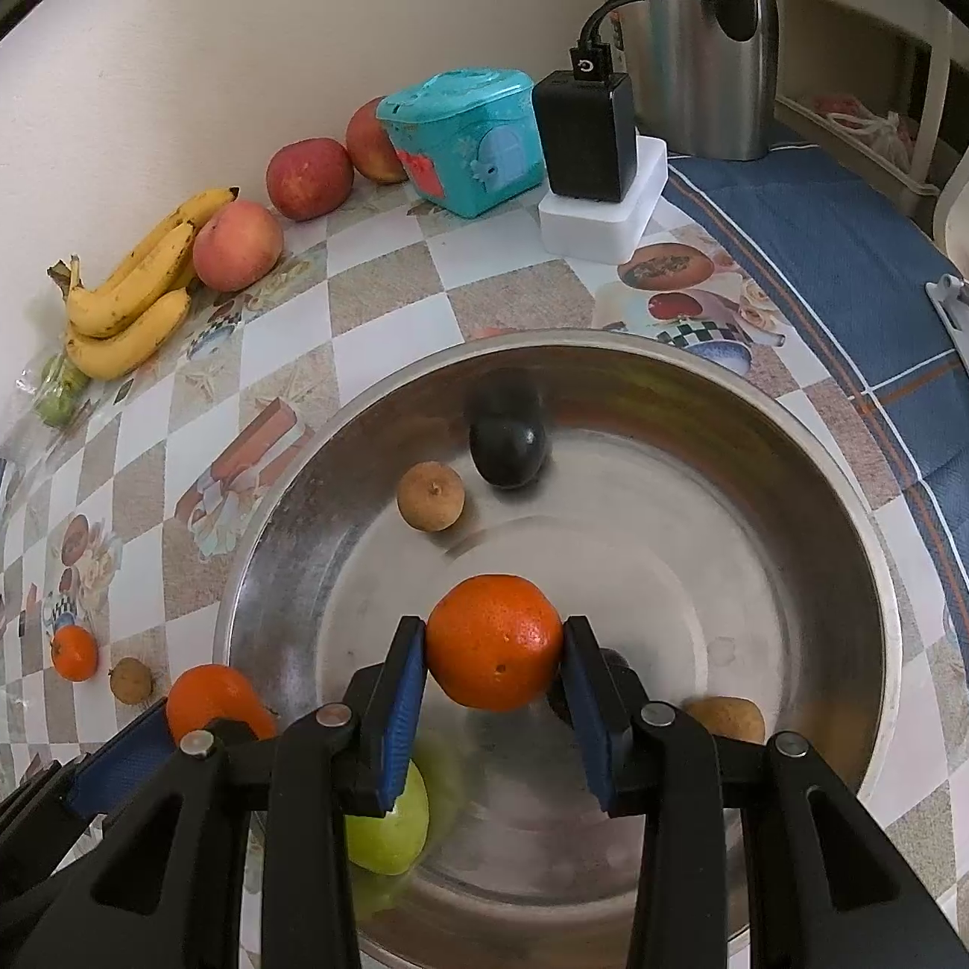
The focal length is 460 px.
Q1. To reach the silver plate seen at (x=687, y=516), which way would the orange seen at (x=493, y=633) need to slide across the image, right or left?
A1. right

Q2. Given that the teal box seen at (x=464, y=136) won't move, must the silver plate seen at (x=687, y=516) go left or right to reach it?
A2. left

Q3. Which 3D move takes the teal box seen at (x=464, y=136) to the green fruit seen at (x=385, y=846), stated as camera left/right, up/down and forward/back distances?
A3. left: 1.9 cm, down: 31.1 cm, back: 7.5 cm

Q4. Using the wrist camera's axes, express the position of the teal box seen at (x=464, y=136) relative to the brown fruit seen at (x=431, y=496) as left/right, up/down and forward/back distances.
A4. right: 0.7 cm, up: 20.1 cm, forward: 2.9 cm

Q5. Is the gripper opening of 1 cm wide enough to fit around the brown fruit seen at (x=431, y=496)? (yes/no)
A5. no

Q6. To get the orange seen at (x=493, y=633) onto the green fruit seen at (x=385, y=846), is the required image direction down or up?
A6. down

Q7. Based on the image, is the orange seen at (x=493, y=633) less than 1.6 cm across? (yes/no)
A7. no

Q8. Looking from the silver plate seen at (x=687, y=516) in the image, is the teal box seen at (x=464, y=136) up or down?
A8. up

